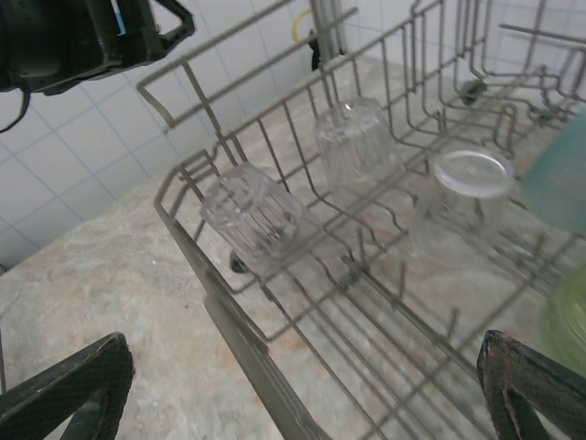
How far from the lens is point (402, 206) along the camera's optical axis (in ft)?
1.382

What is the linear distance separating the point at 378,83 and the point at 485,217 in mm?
393

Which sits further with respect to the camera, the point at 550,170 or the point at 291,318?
the point at 291,318

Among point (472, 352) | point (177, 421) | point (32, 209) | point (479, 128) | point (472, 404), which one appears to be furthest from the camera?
point (32, 209)

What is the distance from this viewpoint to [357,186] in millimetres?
359

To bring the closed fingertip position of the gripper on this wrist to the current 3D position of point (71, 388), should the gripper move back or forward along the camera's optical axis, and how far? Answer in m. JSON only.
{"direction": "back", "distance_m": 0.023}

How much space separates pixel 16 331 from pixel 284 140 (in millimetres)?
447

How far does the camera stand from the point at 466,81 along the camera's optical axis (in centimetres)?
54.8

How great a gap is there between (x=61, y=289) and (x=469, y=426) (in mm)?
500

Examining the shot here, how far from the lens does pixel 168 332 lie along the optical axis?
39.2cm

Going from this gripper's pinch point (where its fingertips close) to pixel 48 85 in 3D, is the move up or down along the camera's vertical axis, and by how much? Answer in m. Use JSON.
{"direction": "up", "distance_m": 0.133}

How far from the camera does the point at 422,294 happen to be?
34.6 centimetres

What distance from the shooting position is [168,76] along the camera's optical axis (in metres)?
0.592

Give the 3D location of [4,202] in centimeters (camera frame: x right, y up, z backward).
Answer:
(-44.5, 2.8, -53.9)

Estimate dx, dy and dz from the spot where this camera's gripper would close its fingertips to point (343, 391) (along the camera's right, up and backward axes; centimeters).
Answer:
(3.9, -11.3, -21.2)

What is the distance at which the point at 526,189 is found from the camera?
0.325 m

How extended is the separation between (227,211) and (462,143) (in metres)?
0.330

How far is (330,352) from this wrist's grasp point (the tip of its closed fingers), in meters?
0.255

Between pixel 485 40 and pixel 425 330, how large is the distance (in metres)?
0.428

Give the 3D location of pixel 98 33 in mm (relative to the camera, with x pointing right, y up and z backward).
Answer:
(-124, 117, -222)

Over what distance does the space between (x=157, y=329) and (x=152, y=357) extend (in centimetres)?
3.1

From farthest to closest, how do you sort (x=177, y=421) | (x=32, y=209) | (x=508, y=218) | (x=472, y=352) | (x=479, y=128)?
(x=32, y=209), (x=479, y=128), (x=508, y=218), (x=177, y=421), (x=472, y=352)

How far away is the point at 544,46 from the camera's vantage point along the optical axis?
448 mm

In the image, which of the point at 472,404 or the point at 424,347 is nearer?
the point at 472,404

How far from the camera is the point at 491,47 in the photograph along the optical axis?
1.648ft

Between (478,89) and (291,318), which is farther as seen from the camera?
(478,89)

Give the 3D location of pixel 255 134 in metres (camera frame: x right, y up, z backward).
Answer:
(-0.068, 0.144, -0.601)
